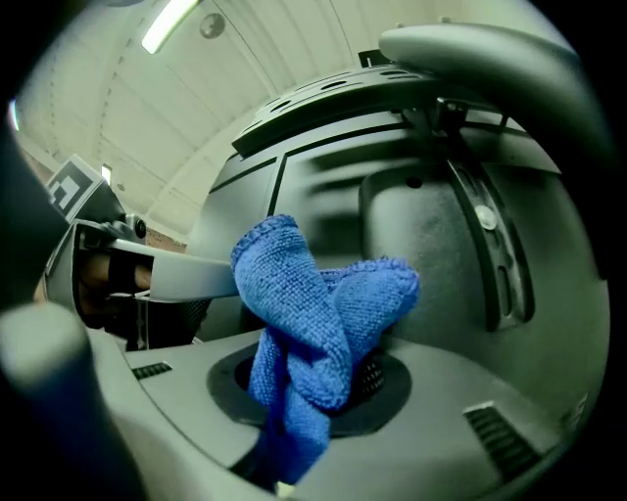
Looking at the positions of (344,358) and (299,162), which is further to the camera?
(299,162)

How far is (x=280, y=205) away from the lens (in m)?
0.193

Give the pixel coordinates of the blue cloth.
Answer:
(314,322)

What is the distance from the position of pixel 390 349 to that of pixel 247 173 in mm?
348

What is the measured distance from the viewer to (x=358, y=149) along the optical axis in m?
0.174

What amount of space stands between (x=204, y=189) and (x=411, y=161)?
9.418 feet

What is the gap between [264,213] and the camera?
0.199m

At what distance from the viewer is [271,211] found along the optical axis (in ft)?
0.641

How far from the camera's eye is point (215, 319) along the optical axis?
0.175m

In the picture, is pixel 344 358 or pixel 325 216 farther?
pixel 325 216

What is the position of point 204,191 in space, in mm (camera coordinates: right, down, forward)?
(-1860, -989, 2081)

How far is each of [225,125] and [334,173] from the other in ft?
6.171

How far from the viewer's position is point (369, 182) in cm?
14.4

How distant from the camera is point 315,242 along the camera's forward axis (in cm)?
15.1

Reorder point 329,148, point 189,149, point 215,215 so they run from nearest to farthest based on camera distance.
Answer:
point 329,148, point 215,215, point 189,149

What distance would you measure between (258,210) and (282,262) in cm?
17.6

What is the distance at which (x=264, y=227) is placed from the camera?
6.2cm

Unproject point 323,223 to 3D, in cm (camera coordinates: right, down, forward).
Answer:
(1.1, -2.7, 15.5)
